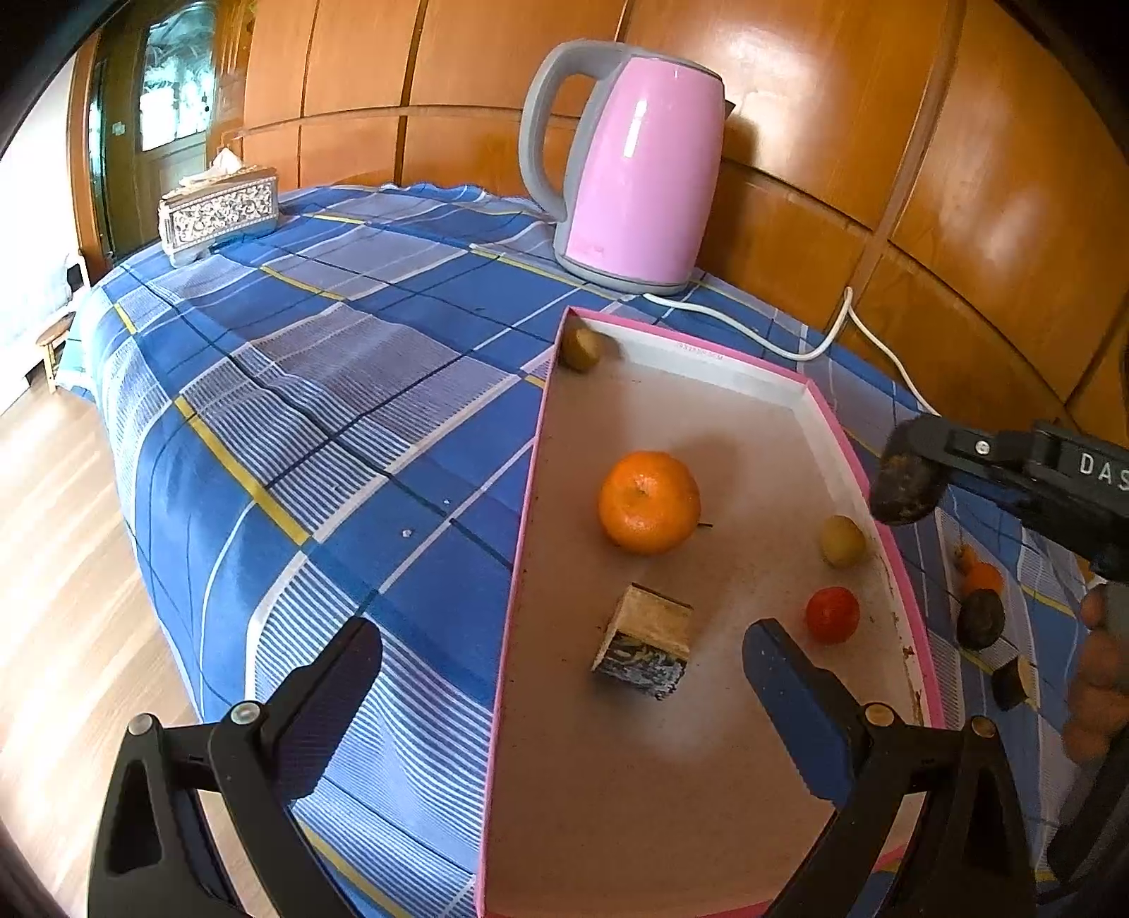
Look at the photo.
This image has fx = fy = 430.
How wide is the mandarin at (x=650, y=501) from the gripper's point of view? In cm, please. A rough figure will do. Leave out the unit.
4
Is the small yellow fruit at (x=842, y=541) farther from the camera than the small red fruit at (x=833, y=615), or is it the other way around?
small yellow fruit
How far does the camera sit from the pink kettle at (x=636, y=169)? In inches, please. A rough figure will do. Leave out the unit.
11
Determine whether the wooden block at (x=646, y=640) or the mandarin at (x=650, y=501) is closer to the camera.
wooden block
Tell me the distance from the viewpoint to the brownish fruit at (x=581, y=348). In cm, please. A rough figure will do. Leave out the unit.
24
